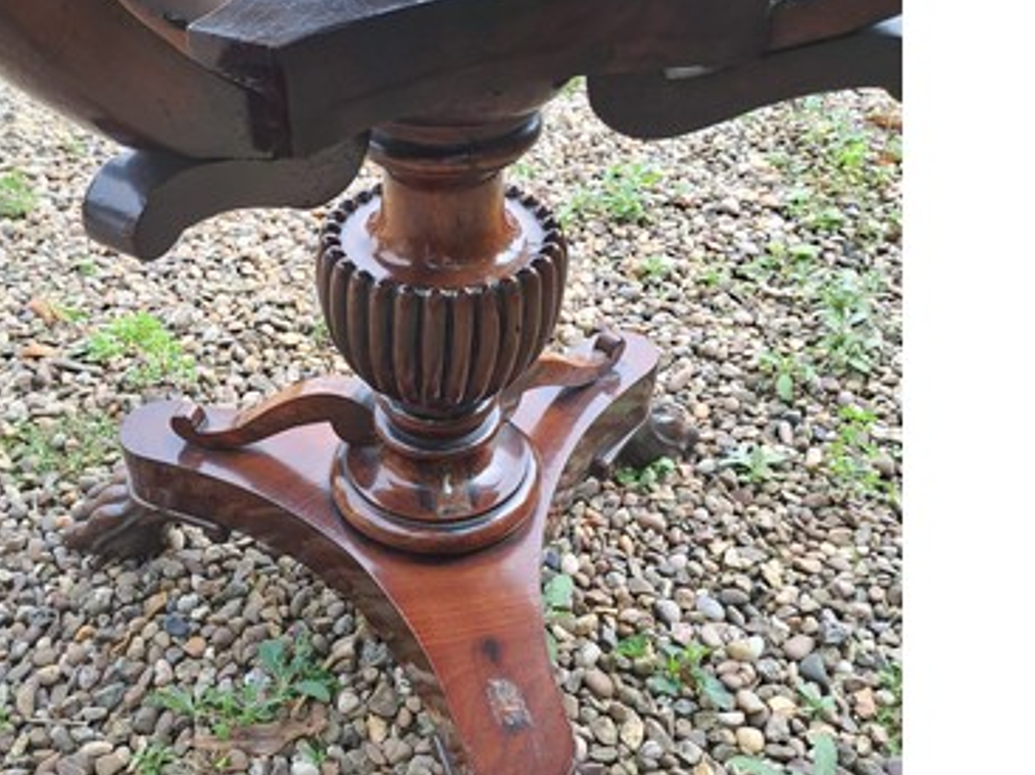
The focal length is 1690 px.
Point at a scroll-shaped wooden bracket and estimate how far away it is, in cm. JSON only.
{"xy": [791, 57], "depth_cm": 66.5}
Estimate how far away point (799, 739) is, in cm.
84.8
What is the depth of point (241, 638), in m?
0.901
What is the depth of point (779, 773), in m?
0.810
